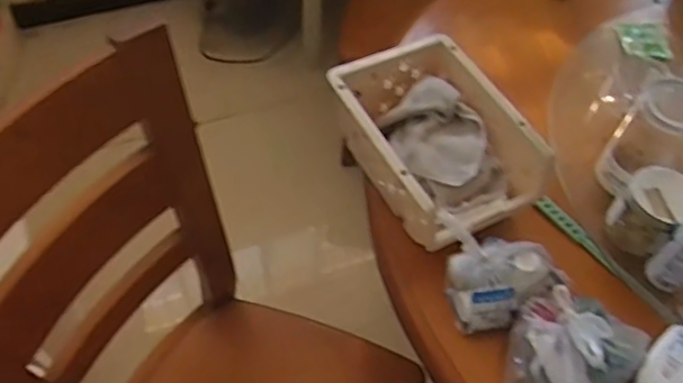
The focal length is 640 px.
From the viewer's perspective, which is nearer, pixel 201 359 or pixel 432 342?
pixel 432 342

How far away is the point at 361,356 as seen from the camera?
3.543 ft

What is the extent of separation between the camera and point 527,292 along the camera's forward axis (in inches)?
30.18

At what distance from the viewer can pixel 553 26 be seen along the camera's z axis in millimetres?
1134

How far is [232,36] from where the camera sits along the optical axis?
229.2 cm

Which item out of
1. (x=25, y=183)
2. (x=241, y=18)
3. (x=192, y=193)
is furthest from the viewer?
(x=241, y=18)

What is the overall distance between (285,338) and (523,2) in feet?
2.46

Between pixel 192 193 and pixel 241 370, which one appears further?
pixel 241 370

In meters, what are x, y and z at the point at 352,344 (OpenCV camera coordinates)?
(0.019, 0.262, 1.100)

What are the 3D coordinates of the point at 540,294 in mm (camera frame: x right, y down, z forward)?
(241, 125, 782)

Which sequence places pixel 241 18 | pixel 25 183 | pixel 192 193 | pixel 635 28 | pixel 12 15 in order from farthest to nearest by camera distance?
pixel 241 18
pixel 12 15
pixel 635 28
pixel 192 193
pixel 25 183

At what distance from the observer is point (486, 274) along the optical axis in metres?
0.78

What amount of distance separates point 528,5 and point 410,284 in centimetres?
62.8

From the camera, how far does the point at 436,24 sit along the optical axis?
1.29m

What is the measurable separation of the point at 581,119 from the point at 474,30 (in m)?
0.29

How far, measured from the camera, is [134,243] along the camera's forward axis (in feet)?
3.15

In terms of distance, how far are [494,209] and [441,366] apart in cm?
22.0

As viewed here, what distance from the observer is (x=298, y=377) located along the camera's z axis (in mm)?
1087

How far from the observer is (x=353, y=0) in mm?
1698

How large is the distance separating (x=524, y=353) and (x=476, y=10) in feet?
2.46

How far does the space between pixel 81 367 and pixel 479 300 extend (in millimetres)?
559

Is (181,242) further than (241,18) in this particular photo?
No

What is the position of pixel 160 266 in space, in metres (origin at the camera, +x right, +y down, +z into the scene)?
(-0.287, 0.119, 1.012)
